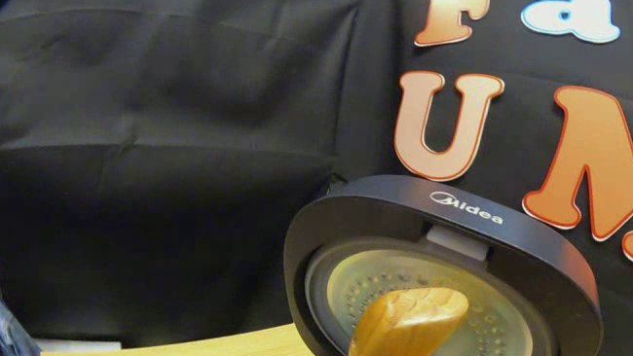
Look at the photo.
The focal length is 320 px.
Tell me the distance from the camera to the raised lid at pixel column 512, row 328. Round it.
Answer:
I'd say 12 cm.
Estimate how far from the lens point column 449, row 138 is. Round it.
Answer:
I'd estimate 66 cm.
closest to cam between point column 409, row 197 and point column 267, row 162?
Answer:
That would be point column 409, row 197.
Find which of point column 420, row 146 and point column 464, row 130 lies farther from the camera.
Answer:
I think point column 420, row 146.
